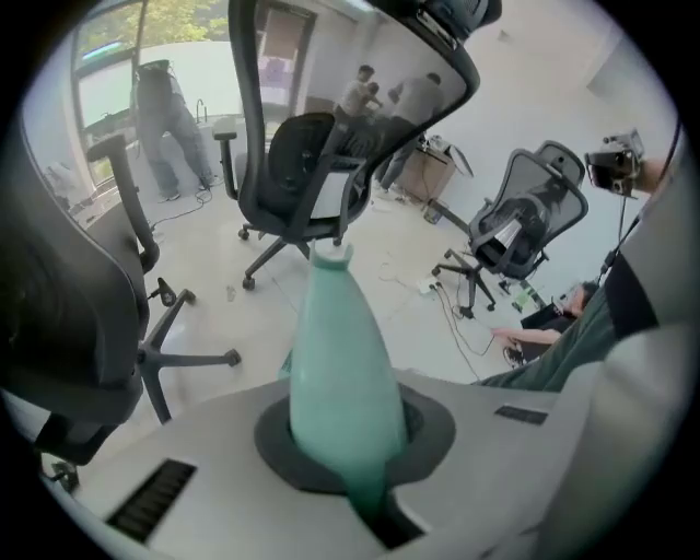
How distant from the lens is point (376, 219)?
6.926 ft

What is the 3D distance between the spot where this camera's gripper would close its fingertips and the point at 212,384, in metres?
1.096

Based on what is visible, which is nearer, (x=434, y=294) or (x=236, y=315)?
(x=236, y=315)

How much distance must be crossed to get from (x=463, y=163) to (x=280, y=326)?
325.1 centimetres

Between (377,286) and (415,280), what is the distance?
441 millimetres

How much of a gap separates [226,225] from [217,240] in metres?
0.210

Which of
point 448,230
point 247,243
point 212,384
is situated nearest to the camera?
point 212,384

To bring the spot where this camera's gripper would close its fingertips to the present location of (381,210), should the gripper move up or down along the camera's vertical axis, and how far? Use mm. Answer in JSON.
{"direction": "up", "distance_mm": 1053}

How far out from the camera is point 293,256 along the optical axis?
135.4cm

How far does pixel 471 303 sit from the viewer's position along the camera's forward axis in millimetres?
1481

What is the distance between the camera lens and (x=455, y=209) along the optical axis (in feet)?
9.534

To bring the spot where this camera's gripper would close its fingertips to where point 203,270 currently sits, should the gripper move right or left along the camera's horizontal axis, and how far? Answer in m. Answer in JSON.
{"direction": "left", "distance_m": 1.164}

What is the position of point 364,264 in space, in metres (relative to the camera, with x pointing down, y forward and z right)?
(-0.136, 1.537, 0.099)

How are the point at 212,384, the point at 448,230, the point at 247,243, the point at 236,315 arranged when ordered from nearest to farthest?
the point at 212,384
the point at 236,315
the point at 247,243
the point at 448,230

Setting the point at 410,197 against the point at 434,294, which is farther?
the point at 410,197

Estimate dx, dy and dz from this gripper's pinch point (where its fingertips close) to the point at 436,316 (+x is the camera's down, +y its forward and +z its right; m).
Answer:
(0.290, 1.278, 0.739)

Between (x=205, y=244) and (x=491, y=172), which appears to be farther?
(x=491, y=172)

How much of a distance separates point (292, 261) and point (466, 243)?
2858 mm

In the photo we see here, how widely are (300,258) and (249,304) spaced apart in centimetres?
55.8

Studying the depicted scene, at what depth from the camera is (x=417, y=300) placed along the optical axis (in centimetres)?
144.6

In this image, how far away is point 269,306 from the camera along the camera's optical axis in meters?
1.039

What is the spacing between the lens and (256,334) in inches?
35.71

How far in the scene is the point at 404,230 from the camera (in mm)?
2153

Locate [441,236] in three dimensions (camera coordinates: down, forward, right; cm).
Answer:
(-65.9, 238.6, 136.6)

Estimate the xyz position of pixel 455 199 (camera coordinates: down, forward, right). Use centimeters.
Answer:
(-157.7, 281.6, 201.5)

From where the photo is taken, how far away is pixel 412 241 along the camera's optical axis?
2.038 metres

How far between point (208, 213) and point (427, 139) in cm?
359.2
